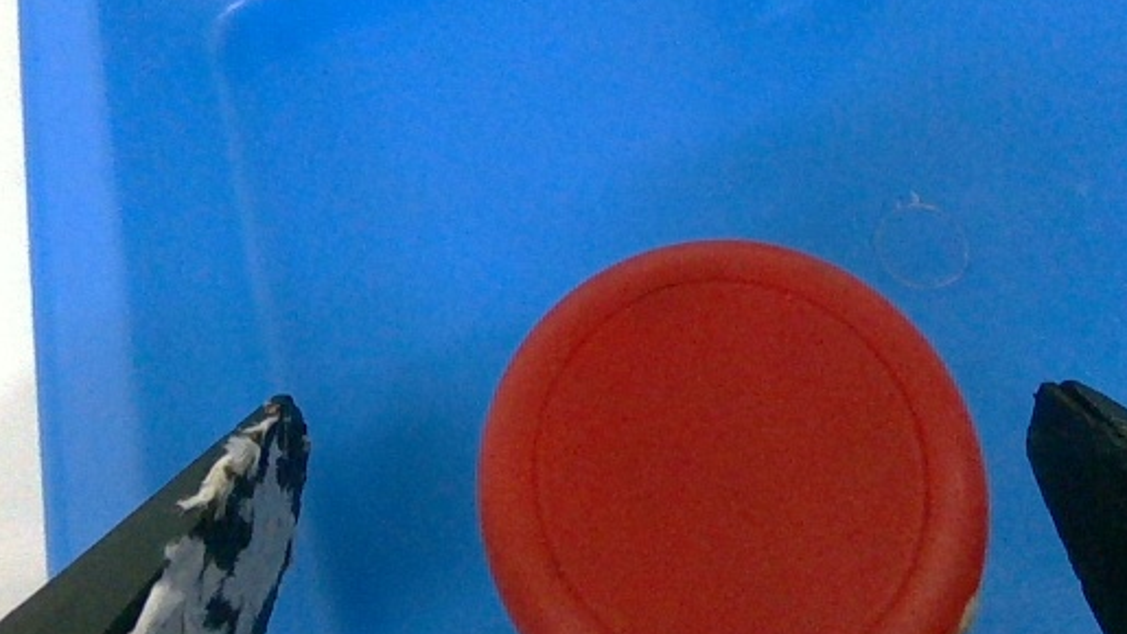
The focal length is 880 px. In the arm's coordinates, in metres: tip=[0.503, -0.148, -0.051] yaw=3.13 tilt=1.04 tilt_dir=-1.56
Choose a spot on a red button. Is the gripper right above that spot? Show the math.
Red button: pixel (736, 477)
Going straight down, the gripper lands at: (667, 422)
Error right in the picture ≈ 0.004 m
Error up in the picture ≈ -0.013 m
Picture right, in the arm's axes = (cos(yaw), sin(yaw)) = (cos(3.13), sin(3.13)) = (-1.000, 0.012)
Picture up, in the arm's axes = (-sin(yaw), cos(yaw)) = (-0.012, -1.000)
Move = error right · picture right + error up · picture up = 0.004 · (-1.000, 0.012) + (-0.013) · (-0.012, -1.000) = (-0.004, 0.013) m
Target = tip + move = (0.503, -0.148) + (-0.004, 0.013) = (0.499, -0.135) m
Length of the move = √((-0.004)² + 0.013²) = 0.014 m
Lined up (within 0.02 m)? 0.014 < 0.02, so yes
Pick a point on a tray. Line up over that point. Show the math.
Tray: pixel (410, 40)
Going straight down, the gripper lands at: (667, 422)
Error right in the picture ≈ -0.047 m
Error up in the picture ≈ 0.094 m
Picture right, in the arm's axes = (cos(yaw), sin(yaw)) = (cos(3.13), sin(3.13)) = (-1.000, 0.012)
Picture up, in the arm's axes = (-sin(yaw), cos(yaw)) = (-0.012, -1.000)
Move = error right · picture right + error up · picture up = -0.047 · (-1.000, 0.012) + 0.094 · (-0.012, -1.000) = (0.046, -0.095) m
Target = tip + move = (0.503, -0.148) + (0.046, -0.095) = (0.549, -0.243) m
Length of the move = √(0.046² + (-0.095)²) = 0.106 m
Lined up before the move (within 0.02 m)? 0.106 ≥ 0.02, so no
